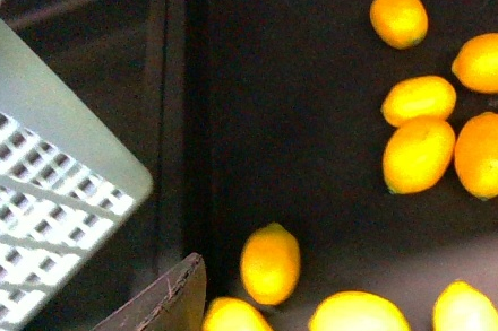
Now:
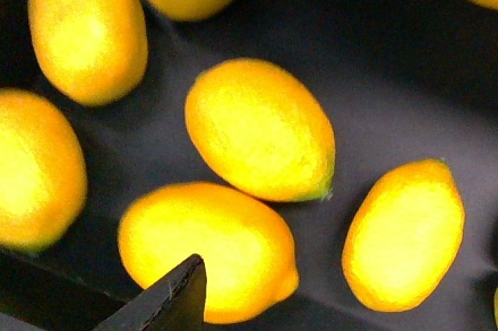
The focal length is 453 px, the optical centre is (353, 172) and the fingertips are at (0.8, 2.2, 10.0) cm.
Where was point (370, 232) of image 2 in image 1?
out of view
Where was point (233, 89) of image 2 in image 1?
[333, 317]
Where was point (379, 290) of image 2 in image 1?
out of view
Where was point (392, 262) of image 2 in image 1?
out of view
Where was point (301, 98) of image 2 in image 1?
[367, 298]
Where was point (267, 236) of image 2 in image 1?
out of view
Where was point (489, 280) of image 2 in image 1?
out of view
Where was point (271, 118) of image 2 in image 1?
[360, 318]
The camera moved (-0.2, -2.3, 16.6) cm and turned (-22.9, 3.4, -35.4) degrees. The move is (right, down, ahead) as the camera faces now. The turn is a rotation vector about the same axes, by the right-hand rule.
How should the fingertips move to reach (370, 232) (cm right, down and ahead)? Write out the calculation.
Match in image 1: out of view, so can't triangulate
Depth ≈ 21.3 cm
Right of the camera = (x - centre x) * depth / focal length = (370 - 353) * 21.3 / 453 = 0.8 cm
Down from the camera = (y - centre y) * depth / focal length = (232 - 172) * 21.3 / 453 = 2.8 cm
From the fingertips = (right, down, depth) - fingertips = (0.8, 2.8, 21.3) - (0.8, 2.2, 10.0) = (0.0, 0.6, 11.3) cm
Would the fingertips close on that exact spot? no
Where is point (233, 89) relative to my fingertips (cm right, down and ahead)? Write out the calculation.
Match in image 1: (333, 317)
Lens distortion: small
Corrected for the turn = (333, 317) rotated by (22.9, -3.4, 35.4) degrees = (284, 97)
Disparity in x = 284 - 233 = 51 px
Pixels from centre = 284 - 353 = -69 px
Depth = (focal length * move right - pixels from centre * move ahead) / disparity = (453 * (-0.2) - (-69) * 16.6) / 51 = (-90.6 - (-1145.4)) / 51 = 1054.8 / 51 = 20.7 cm
Right of the camera = (x - centre x) * depth / focal length = (233 - 353) * 20.7 / 453 = -5.5 cm
Down from the camera = (y - centre y) * depth / focal length = (89 - 172) * 20.7 / 453 = -3.8 cm
From the fingertips = (right, down, depth) - fingertips = (-5.5, -3.8, 20.7) - (0.8, 2.2, 10.0) = (-6.3, -6.0, 10.7) cm
Would the fingertips close on that exact spot? no
